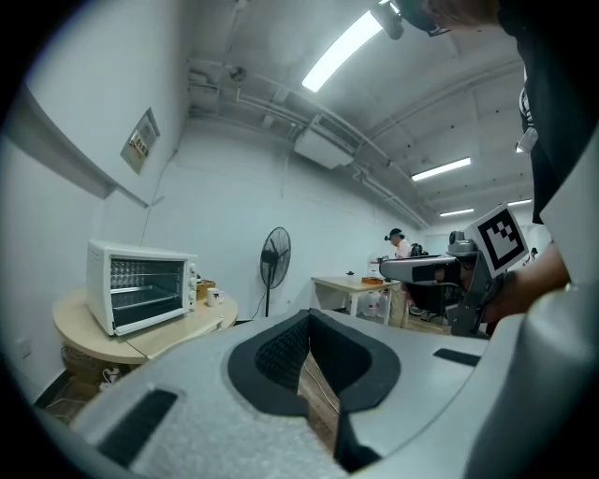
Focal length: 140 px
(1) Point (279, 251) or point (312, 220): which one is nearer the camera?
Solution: point (279, 251)
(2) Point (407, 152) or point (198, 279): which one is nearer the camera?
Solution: point (198, 279)
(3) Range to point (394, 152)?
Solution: Depth: 2.49 meters.
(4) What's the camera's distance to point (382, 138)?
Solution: Looks like 2.24 meters.
